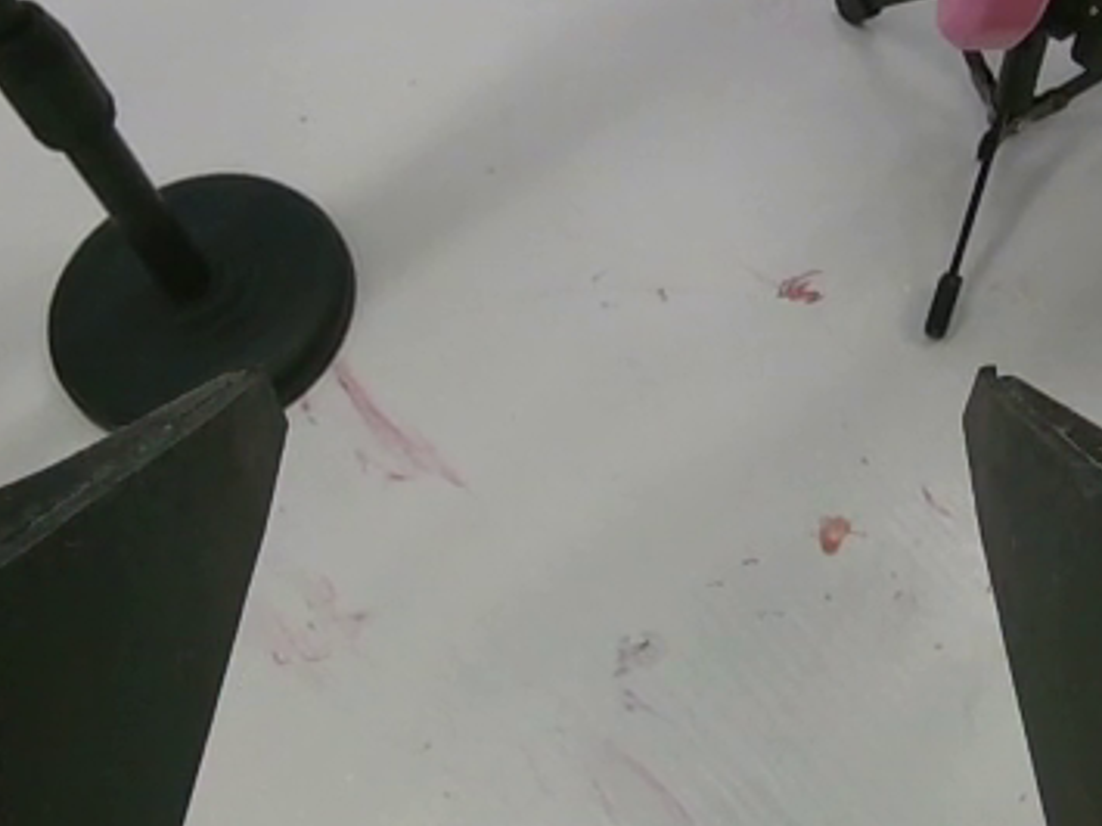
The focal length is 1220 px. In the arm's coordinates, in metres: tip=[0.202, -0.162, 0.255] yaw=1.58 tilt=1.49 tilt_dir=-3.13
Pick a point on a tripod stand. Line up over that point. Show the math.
Tripod stand: pixel (1088, 13)
Spot straight below the gripper: (704, 810)
Offset right in the image ≈ 0.135 m
Offset up in the image ≈ 0.225 m
Image right, in the arm's axes = (cos(yaw), sin(yaw)) = (cos(1.58), sin(1.58)) = (-0.009, 1.000)
Image up, in the arm's axes = (-sin(yaw), cos(yaw)) = (-1.000, -0.009)
Move = offset right · image right + offset up · image up = 0.135 · (-0.009, 1.000) + 0.225 · (-1.000, -0.009) = (-0.226, 0.133) m
Target = tip + move = (0.202, -0.162) + (-0.226, 0.133) = (-0.024, -0.029) m
Distance to move = √((-0.226)² + 0.133²) = 0.262 m
Lined up before moving (within 0.02 m)? 0.262 ≥ 0.02, so no
